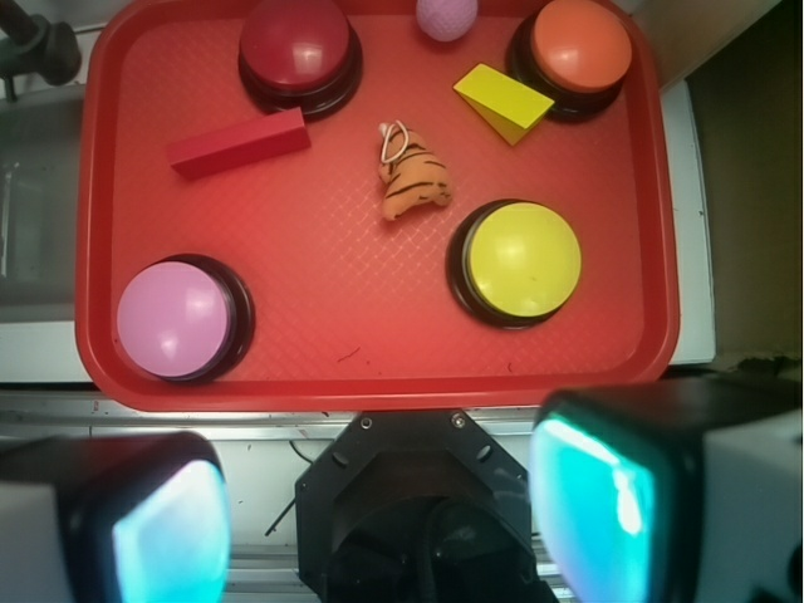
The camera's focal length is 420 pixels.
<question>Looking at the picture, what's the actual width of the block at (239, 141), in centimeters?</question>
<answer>Approx. 2.7 cm</answer>
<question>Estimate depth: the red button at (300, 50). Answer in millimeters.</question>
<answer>Approx. 262 mm</answer>
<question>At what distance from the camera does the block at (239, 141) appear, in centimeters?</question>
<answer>Approx. 26.7 cm</answer>
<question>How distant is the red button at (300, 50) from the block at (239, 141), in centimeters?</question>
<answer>Approx. 7.1 cm</answer>
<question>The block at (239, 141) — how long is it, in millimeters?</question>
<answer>Approx. 92 mm</answer>
